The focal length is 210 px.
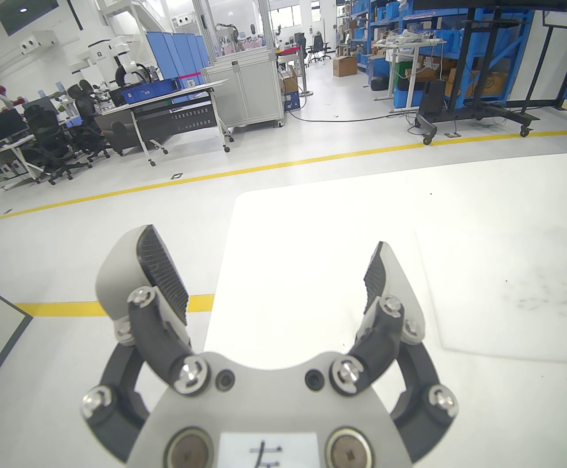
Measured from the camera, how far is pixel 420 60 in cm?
296.6

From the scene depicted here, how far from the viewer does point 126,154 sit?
3.562m

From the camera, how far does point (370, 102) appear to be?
317.7 cm

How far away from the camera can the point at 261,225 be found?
43.1 centimetres

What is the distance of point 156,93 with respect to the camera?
7.695 feet

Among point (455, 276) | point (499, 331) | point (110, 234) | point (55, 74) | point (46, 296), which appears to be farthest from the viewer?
point (55, 74)

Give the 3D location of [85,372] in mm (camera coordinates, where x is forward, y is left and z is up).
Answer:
(974, 947, -684)

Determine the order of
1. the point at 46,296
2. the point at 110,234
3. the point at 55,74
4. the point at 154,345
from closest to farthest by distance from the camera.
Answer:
the point at 154,345 < the point at 46,296 < the point at 110,234 < the point at 55,74

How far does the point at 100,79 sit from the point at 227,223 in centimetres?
381.8

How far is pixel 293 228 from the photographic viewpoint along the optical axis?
411 mm

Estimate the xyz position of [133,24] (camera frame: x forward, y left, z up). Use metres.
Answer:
(3.532, 2.620, 3.886)

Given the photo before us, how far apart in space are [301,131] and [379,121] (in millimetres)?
973

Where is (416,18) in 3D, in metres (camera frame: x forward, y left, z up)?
(2.664, -1.979, 3.040)

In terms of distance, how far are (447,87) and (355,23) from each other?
3903mm

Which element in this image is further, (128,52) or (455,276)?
(128,52)

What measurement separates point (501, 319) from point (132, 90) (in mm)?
3319

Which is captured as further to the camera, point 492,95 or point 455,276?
point 492,95

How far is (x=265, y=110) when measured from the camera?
2.961m

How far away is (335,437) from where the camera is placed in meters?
0.049

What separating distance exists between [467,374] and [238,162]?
8.116 feet

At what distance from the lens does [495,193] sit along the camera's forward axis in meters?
0.382

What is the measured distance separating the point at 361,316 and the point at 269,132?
9.940ft

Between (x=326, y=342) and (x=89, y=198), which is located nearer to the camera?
(x=326, y=342)
